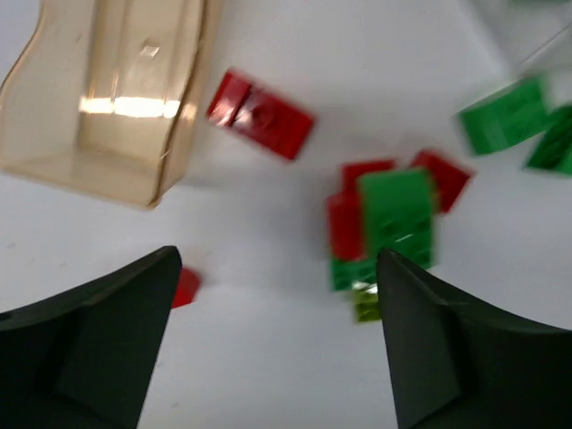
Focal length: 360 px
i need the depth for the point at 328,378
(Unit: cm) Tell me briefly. Relative to the camera, the point at 328,378 sits at a depth of 27.6 cm.
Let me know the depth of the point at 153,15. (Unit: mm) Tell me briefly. Along the camera's viewing axis, the point at 153,15 is 206 mm out.
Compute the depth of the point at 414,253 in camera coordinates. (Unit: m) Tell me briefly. In camera coordinates, the point at 414,253 has a depth of 0.172 m.
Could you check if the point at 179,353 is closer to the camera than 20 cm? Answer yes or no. No
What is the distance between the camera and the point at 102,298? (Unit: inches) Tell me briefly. The camera sees the point at 102,298 at a depth of 3.7 in.
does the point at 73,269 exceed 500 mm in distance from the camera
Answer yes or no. No
